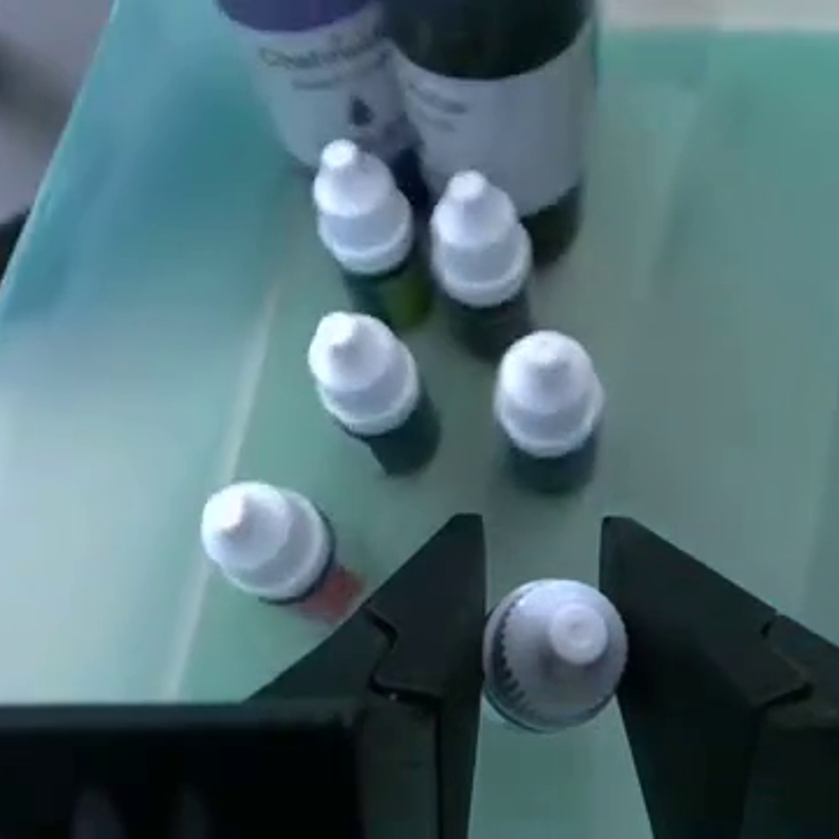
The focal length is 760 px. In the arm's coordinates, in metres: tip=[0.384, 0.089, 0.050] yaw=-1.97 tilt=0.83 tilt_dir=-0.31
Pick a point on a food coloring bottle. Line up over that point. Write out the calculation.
Food coloring bottle: pixel (551, 658)
Where the gripper would land: (563, 623)
Error right in the picture: about -0.001 m
Error up in the picture: about -0.018 m
Picture right, in the arm's axes = (cos(yaw), sin(yaw)) = (cos(-1.97), sin(-1.97)) = (-0.389, -0.921)
Picture up, in the arm's axes = (-sin(yaw), cos(yaw)) = (0.921, -0.389)
Move = error right * picture right + error up * picture up = -0.001 * (-0.389, -0.921) + (-0.018) * (0.921, -0.389) = (-0.016, 0.008) m
New position = tip + move = (0.384, 0.089) + (-0.016, 0.008) = (0.368, 0.097) m
Length of the move = sqrt((-0.016)^2 + 0.008^2) = 0.018 m
Already lined up (within 0.02 m)? 0.018 < 0.02, so yes
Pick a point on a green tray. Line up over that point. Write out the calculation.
Green tray: pixel (833, 350)
Where the gripper would land: (563, 623)
Error right in the picture: about 0.060 m
Error up in the picture: about 0.055 m
Picture right, in the arm's axes = (cos(yaw), sin(yaw)) = (cos(-1.97), sin(-1.97)) = (-0.389, -0.921)
Picture up, in the arm's axes = (-sin(yaw), cos(yaw)) = (0.921, -0.389)
Move = error right * picture right + error up * picture up = 0.060 * (-0.389, -0.921) + 0.055 * (0.921, -0.389) = (0.027, -0.077) m
New position = tip + move = (0.384, 0.089) + (0.027, -0.077) = (0.411, 0.012) m
Length of the move = sqrt(0.027^2 + (-0.077)^2) = 0.082 m
Already lined up (within 0.02 m)? 0.082 >= 0.02, so no
